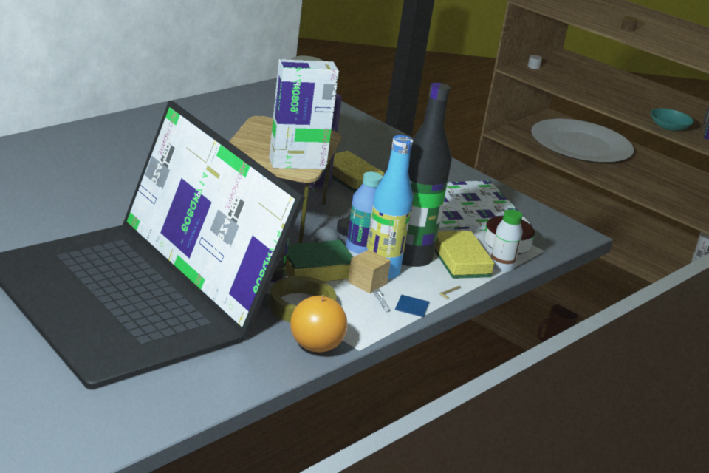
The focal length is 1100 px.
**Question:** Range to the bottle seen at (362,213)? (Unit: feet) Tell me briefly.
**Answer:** Maybe 5.8 ft.

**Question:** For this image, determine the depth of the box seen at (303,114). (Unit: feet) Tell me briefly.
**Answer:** Approximately 5.6 ft.

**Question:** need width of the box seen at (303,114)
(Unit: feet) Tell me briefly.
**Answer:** Around 0.3 ft, I'd say.

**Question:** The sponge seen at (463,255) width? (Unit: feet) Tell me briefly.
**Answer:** About 0.3 ft across.

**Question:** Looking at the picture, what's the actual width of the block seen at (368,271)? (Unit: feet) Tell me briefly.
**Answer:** Approximately 0.2 ft.

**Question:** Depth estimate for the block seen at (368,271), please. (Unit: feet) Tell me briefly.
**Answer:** About 5.6 ft from the camera.

